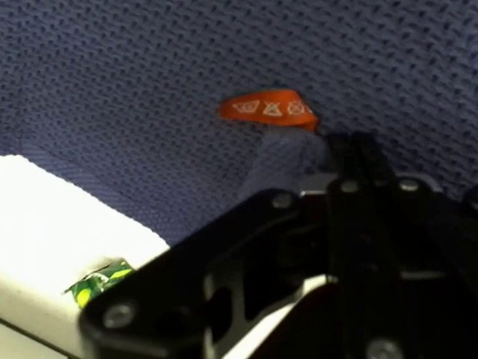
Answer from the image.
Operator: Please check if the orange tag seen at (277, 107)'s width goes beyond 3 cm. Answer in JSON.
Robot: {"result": false}
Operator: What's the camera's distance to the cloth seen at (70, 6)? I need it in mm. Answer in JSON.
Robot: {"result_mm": 188}
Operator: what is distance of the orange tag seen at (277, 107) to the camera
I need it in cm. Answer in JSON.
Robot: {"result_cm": 17.7}
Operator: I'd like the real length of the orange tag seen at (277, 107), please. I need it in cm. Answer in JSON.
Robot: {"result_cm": 3.3}
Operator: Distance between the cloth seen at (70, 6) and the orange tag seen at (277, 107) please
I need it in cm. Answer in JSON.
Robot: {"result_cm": 9.0}
